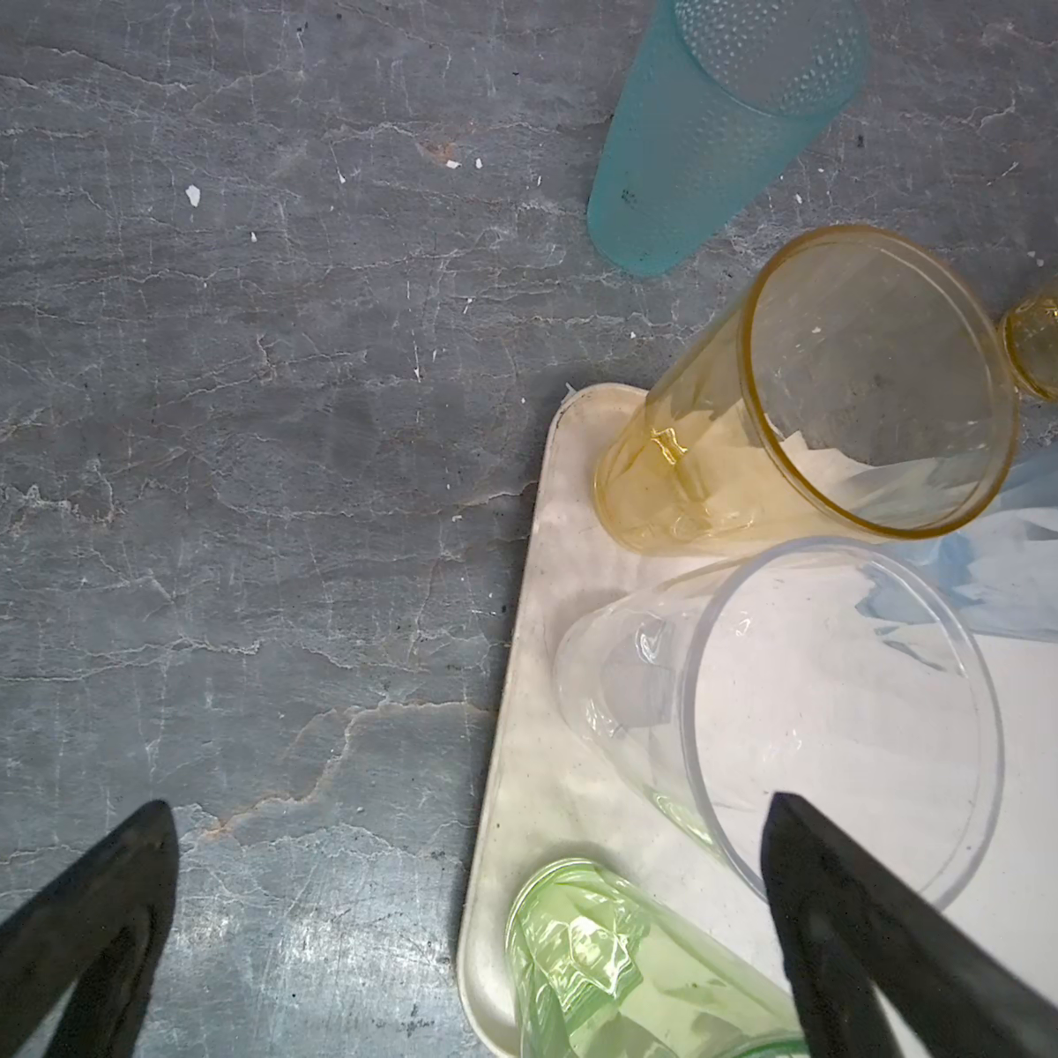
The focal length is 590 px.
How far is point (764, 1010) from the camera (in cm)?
13.1
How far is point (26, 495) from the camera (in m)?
0.25
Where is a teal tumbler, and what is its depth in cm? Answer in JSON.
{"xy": [747, 75], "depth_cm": 20.9}
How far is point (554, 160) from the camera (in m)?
0.32
